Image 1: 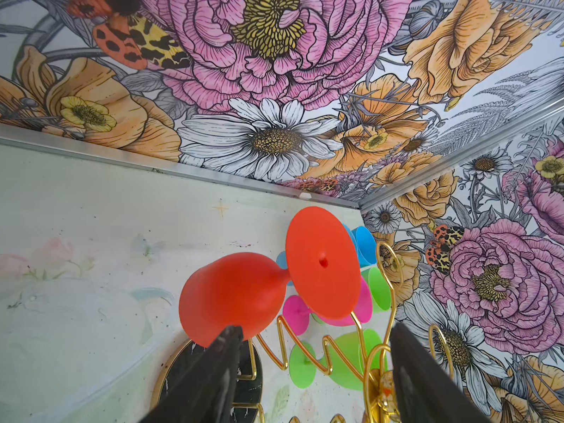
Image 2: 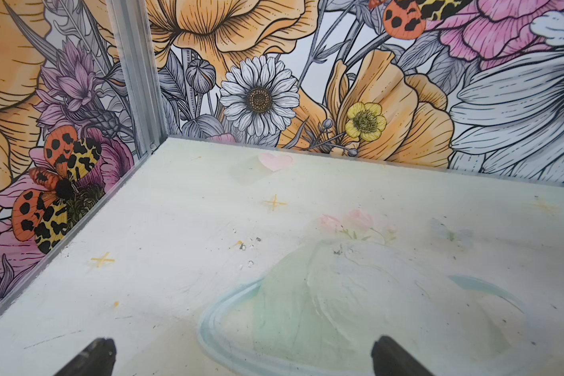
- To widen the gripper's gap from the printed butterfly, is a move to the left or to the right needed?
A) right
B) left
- A
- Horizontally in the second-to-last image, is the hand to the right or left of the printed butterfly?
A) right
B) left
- A
